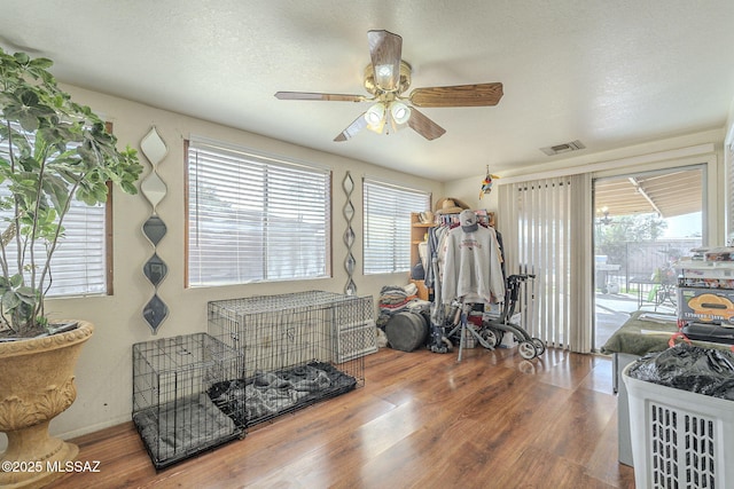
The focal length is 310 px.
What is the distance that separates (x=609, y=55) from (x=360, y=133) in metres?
1.90

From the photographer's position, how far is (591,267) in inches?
144

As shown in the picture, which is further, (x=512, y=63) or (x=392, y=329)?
(x=392, y=329)

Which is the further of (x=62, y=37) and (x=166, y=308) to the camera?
(x=166, y=308)

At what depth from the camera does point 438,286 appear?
359 cm

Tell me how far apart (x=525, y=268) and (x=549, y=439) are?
250 centimetres

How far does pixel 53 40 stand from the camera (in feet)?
5.45

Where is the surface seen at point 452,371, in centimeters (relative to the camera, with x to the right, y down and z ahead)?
(86, 127, 312)

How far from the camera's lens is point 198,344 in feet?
8.64

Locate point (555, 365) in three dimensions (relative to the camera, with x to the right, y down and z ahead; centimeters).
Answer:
(199, 128, 328)

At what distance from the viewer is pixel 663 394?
42.8 inches

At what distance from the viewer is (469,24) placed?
5.08 feet

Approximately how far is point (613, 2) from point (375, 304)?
348 centimetres

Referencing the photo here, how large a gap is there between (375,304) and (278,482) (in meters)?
2.62

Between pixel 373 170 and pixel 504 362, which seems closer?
pixel 504 362

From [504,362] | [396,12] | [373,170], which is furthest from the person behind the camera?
[373,170]

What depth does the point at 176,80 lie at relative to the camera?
2070 mm

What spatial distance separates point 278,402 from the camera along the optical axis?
2.44 m

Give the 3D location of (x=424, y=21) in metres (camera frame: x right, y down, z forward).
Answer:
(0.28, -1.10, 1.53)

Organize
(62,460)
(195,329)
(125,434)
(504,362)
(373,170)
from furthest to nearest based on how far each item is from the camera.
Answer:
(373,170) → (504,362) → (195,329) → (125,434) → (62,460)

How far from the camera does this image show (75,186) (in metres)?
1.79

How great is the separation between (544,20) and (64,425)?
3682 mm

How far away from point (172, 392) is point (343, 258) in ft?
6.77
